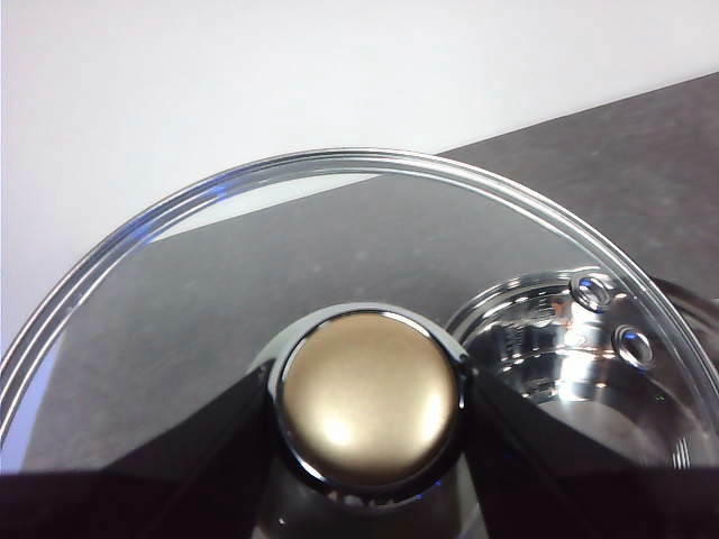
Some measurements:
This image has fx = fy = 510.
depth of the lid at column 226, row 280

74.7 centimeters

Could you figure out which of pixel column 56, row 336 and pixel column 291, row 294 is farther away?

pixel column 291, row 294

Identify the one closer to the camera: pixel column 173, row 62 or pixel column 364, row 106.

pixel column 173, row 62

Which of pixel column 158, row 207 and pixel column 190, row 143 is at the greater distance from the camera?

pixel column 190, row 143

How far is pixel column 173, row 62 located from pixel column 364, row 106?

28.0 centimeters

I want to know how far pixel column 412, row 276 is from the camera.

67.5 centimeters

